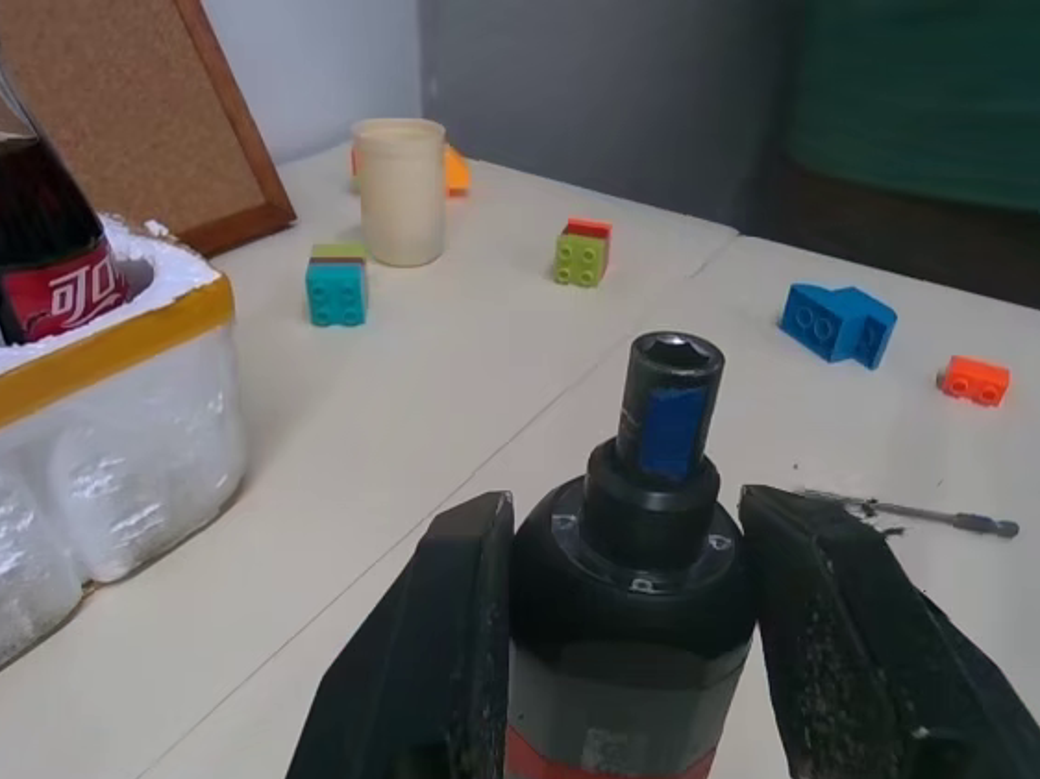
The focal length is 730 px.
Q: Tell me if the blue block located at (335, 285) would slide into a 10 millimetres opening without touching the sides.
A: no
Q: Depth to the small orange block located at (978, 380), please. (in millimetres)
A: 413
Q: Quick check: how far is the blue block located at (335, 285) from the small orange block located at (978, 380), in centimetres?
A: 37.5
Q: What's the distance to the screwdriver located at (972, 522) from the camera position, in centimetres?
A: 32.6
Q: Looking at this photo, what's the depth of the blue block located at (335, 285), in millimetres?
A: 428
